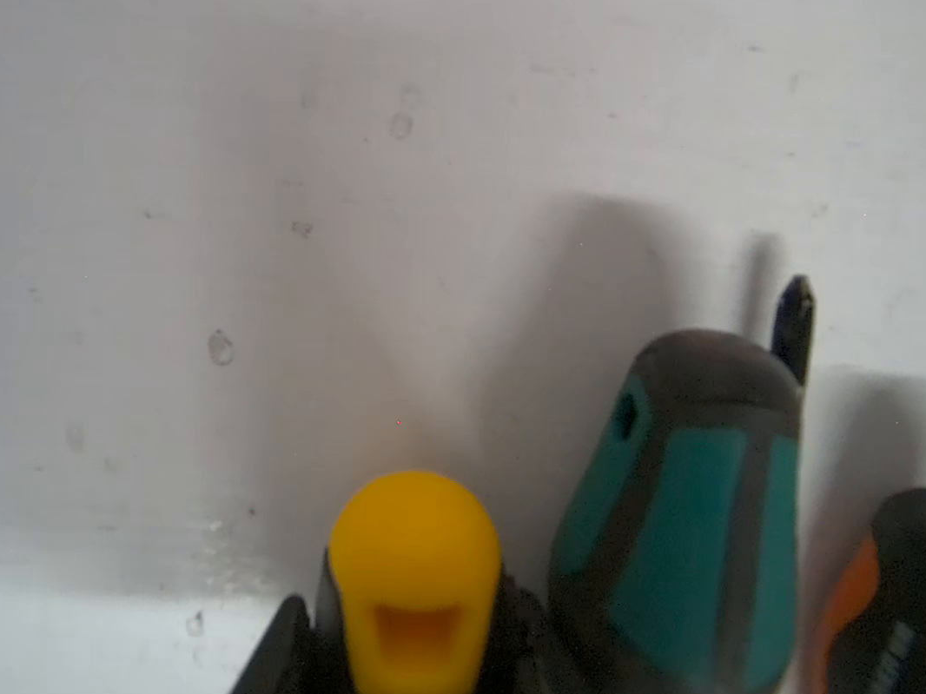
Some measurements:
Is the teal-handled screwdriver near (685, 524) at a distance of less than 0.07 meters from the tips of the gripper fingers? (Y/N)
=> Y
